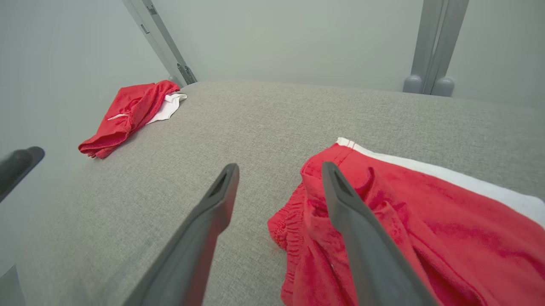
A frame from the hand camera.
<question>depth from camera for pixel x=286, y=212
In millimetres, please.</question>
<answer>175 millimetres</answer>
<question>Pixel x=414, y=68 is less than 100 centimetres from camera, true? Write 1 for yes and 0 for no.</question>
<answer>1</answer>
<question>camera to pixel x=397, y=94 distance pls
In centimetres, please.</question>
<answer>30.4 centimetres</answer>
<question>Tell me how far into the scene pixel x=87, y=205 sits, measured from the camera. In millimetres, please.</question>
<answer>308 millimetres</answer>
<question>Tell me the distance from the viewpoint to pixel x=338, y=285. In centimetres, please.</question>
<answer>11.5 centimetres</answer>
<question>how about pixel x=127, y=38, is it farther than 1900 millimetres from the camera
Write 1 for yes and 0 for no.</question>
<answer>0</answer>
